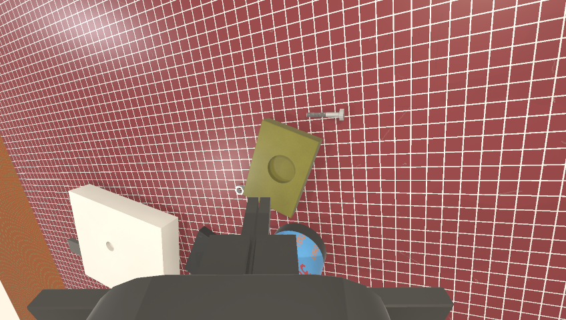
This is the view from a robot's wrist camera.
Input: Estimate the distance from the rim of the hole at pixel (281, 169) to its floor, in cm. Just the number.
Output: 0.5
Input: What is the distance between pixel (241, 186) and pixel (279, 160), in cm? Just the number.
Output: 5.9
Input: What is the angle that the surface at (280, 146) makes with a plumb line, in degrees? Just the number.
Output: 90
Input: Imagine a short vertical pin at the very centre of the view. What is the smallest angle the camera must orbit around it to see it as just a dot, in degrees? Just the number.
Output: 26
